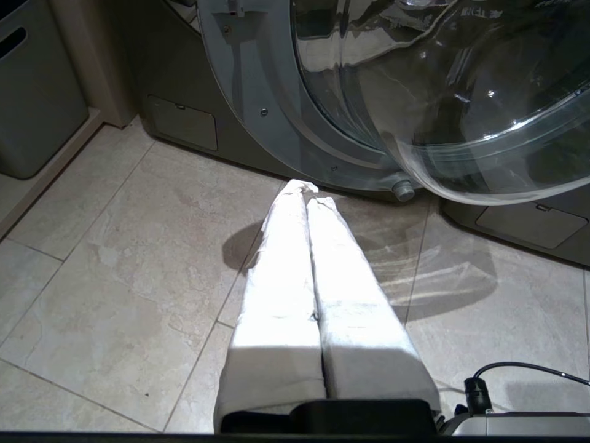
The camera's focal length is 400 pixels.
Query: I want to know how far the surface at 31,317 is from the camera.
1: 5.84 m 2: 2.91 m 3: 0.72 m 4: 1.45 m
Result: 3: 0.72 m
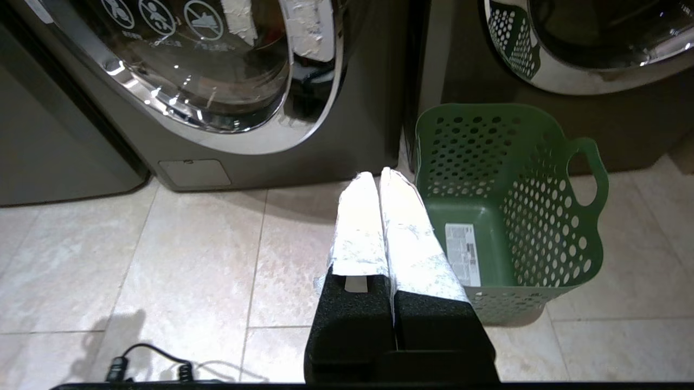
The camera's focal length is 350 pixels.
Query: I want to know how far the surface at 243,323 is from the camera.
1: 0.18 m 2: 0.38 m 3: 0.09 m 4: 0.78 m
Result: 4: 0.78 m
